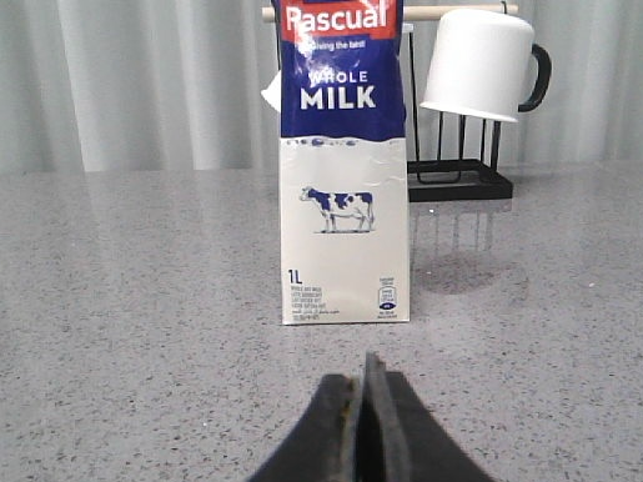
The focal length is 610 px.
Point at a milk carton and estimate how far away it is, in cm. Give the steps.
Location: (341, 142)
Endpoints: (280, 162), (405, 159)
Size in pixels = √((405 − 280)² + (162 − 159)²) = 125 px
Real size ≈ 6.5 cm
Depth = focal length × real size ÷ size in pixels = 610 × 6.5 ÷ 125 = 31.7 cm
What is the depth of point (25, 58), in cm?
72.9
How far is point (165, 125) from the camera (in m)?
0.77
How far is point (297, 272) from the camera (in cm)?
34.3
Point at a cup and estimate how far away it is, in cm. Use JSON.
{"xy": [482, 46], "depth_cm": 53.3}
